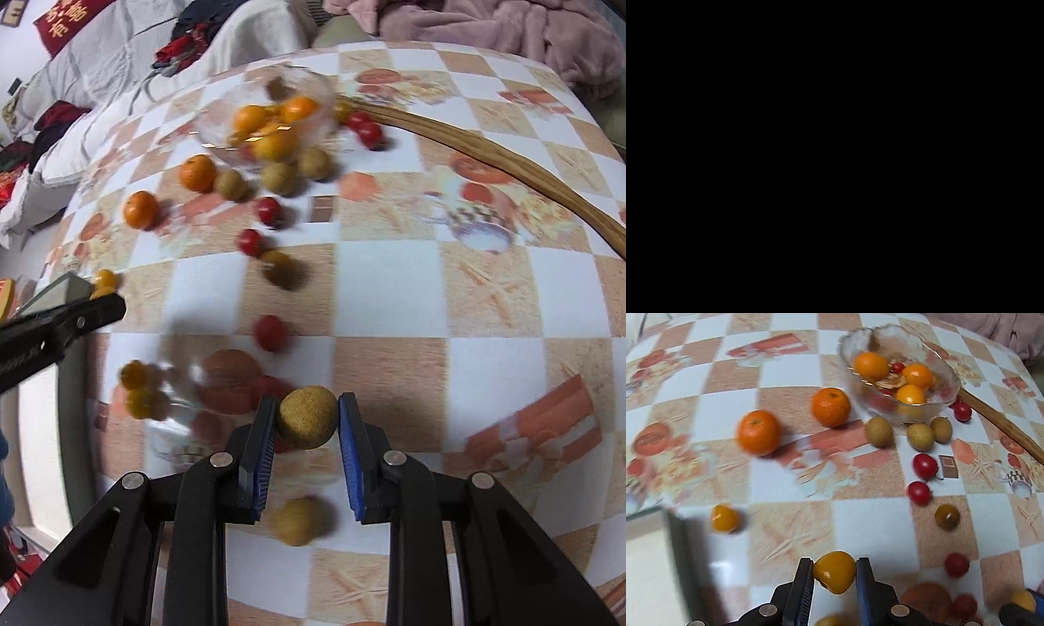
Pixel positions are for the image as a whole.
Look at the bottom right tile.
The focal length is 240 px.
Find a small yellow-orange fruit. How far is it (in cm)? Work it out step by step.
Position in the image: (835, 571)
Endpoints: (822, 586), (850, 555)
Size in pixels = √((850 - 822)² + (586 - 555)²) = 42 px
True size ≈ 2.1 cm
Depth = focal length × true size / size in pixels = 240 × 2.1 / 42 = 12.0 cm
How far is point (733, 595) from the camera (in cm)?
15.7
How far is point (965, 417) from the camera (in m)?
0.233
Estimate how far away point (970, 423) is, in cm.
24.6
